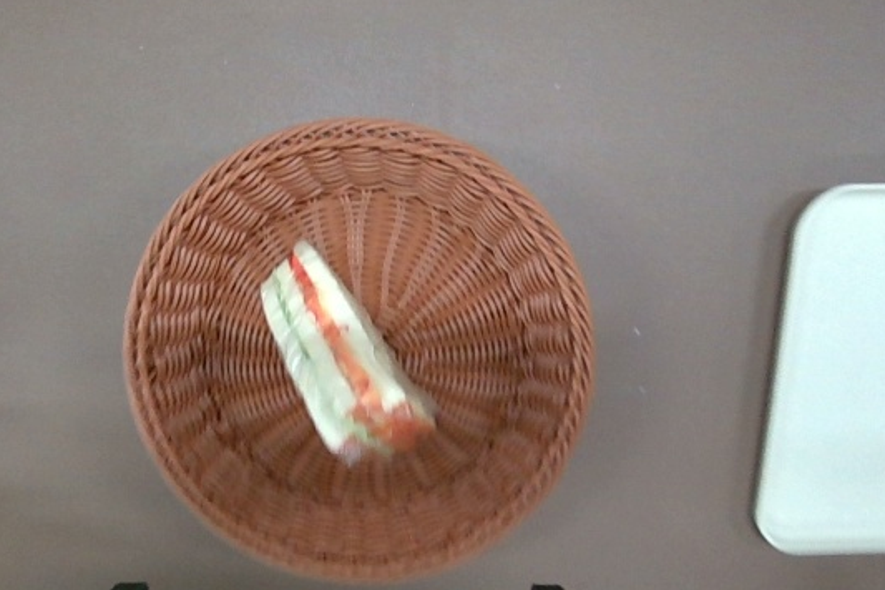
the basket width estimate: 11.4 inches
